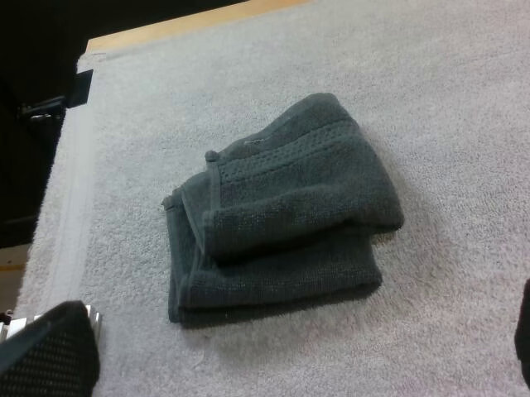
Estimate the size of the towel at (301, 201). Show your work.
Real size ≈ 16.8 cm
Edges: (168, 229), (391, 184)
Apparent size = √((391 − 168)² + (229 − 184)²) = 227 px
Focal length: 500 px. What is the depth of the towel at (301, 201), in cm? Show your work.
Depth = focal length × real size / apparent size = 500 × 16.8 / 227 = 37.0 cm
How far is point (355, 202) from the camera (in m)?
0.341
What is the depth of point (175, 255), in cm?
36.2
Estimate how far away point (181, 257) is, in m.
0.357
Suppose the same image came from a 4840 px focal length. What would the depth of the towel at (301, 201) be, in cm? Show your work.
Depth = focal length × real size / apparent size = 4840 × 16.8 / 227 = 358.2 cm
